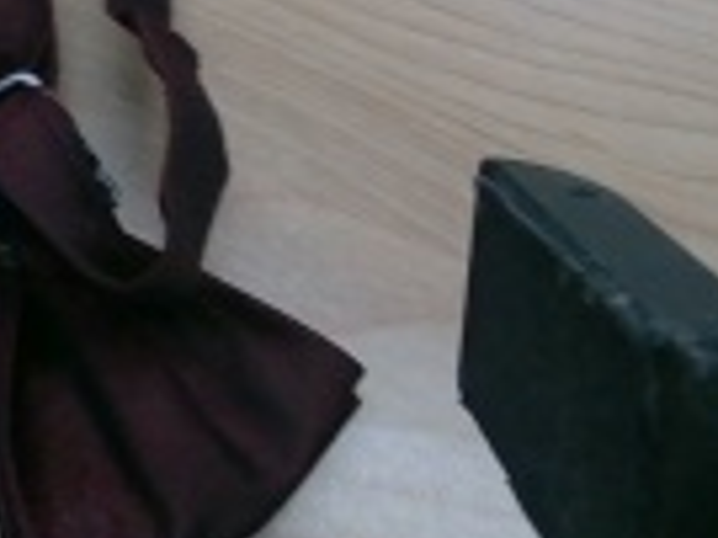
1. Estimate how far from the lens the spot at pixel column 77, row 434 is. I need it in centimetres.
It's 16 centimetres away.
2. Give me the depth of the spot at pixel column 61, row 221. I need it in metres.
Roughly 0.15 metres.
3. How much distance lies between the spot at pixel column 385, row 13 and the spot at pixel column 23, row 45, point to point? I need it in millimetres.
Close to 65 millimetres.
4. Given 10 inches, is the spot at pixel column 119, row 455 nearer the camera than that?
Yes
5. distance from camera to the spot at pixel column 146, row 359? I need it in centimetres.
Close to 17 centimetres.
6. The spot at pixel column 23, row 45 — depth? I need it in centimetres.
Roughly 18 centimetres from the viewpoint.
